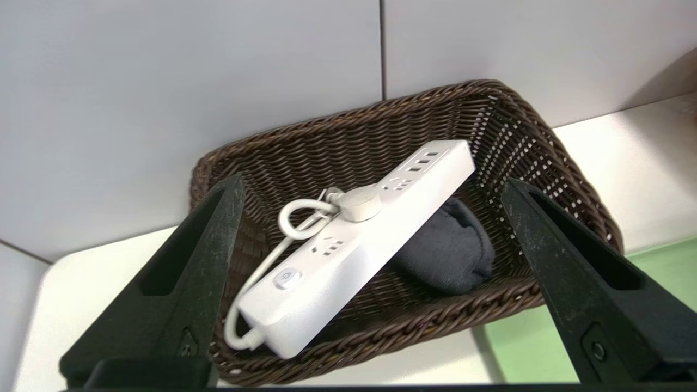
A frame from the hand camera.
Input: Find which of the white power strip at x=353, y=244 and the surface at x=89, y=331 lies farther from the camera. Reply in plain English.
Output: Of the white power strip at x=353, y=244 and the surface at x=89, y=331, the one sitting further away is the white power strip at x=353, y=244.
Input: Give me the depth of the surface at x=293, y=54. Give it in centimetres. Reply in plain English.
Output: Seen from the camera, the surface at x=293, y=54 lies at a depth of 26.5 cm.
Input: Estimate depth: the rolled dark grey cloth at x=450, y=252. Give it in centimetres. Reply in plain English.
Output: The camera is separated from the rolled dark grey cloth at x=450, y=252 by 28.7 cm.
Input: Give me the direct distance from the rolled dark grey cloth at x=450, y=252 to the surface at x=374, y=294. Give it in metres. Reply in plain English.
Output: The 3D distance between the rolled dark grey cloth at x=450, y=252 and the surface at x=374, y=294 comes to 0.083 m.
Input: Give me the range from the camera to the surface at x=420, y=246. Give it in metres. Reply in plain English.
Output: The range from the camera to the surface at x=420, y=246 is 0.295 m.
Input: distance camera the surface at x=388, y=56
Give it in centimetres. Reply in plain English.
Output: The z-distance from the camera to the surface at x=388, y=56 is 28.7 cm.
